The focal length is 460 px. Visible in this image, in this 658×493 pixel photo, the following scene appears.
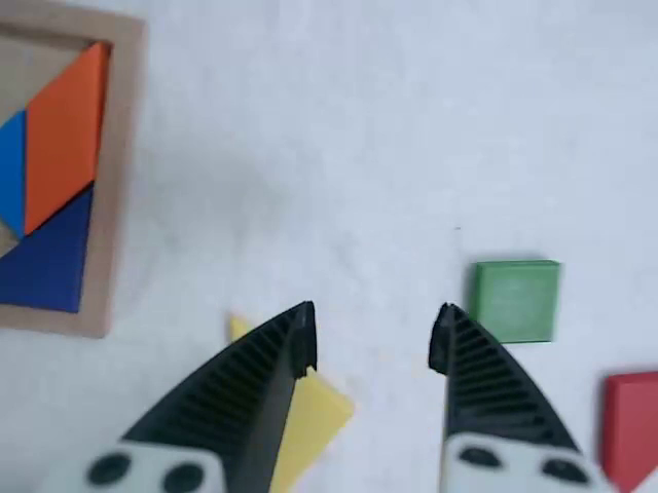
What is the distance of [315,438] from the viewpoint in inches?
8.22

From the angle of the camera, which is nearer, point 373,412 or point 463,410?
point 463,410

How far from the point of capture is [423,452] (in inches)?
8.58

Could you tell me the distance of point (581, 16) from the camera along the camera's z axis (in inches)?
7.34

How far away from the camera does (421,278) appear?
0.663 feet

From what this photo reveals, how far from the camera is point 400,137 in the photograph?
190 mm

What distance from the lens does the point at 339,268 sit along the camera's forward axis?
19.8 centimetres

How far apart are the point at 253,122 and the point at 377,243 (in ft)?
0.23

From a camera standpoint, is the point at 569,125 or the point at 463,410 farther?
the point at 569,125

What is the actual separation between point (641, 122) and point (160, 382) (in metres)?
0.23

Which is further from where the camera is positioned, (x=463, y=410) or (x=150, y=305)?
(x=150, y=305)

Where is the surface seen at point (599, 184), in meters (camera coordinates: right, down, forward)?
(0.112, -0.027, 0.201)

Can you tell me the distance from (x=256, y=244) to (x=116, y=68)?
8.2 cm

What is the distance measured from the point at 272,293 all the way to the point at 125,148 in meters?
0.08

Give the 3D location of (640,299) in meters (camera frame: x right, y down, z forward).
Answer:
(0.137, 0.024, 0.214)

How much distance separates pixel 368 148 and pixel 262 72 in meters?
0.05

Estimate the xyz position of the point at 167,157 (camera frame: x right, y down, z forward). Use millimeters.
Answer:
(-69, -35, 184)

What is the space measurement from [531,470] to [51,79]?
0.646ft

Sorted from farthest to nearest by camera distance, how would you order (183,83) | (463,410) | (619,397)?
(619,397) > (183,83) > (463,410)

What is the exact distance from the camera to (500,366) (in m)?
0.10

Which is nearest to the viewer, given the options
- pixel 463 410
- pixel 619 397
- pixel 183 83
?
pixel 463 410

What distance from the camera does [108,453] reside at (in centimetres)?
7.3

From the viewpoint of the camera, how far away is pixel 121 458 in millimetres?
73
